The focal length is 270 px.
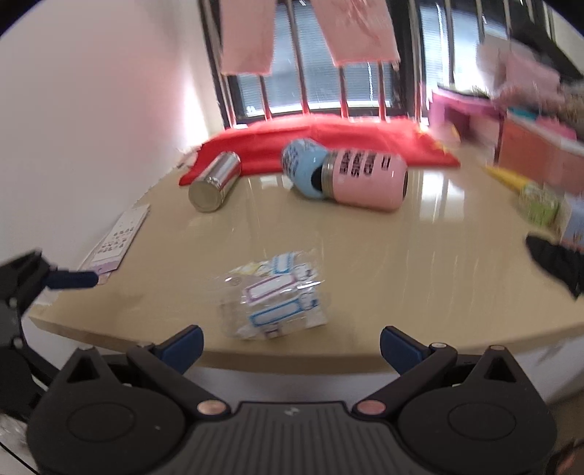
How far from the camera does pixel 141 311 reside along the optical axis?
289mm

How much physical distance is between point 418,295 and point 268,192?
1.042 ft

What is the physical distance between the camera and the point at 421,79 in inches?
27.02

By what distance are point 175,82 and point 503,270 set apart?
960 mm

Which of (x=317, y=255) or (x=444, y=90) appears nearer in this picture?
(x=317, y=255)

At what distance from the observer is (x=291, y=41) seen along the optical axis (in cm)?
64.3

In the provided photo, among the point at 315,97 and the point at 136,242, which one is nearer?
the point at 136,242

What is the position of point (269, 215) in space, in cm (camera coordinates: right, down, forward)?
(-3.7, -7.2, 40.5)

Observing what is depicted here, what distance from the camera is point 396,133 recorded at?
2.115ft

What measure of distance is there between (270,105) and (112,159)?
0.564m

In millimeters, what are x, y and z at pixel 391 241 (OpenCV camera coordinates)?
(119, -27, 321)

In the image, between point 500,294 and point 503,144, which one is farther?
point 503,144

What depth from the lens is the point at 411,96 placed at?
2.442ft

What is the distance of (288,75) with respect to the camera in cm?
73.9

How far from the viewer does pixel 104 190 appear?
45.6 centimetres

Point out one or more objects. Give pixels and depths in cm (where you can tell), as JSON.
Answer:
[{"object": "blue cup", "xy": [303, 166], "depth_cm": 38.3}, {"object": "green tape roll", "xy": [538, 205]}, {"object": "pink cup", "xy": [369, 178], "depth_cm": 33.4}, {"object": "black cloth", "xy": [558, 259]}, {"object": "red cloth", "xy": [341, 133], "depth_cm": 60.6}, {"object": "steel cup", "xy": [215, 181], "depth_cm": 42.3}]

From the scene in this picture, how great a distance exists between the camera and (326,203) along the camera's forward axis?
1.342ft

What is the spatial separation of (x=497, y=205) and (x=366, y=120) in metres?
0.558
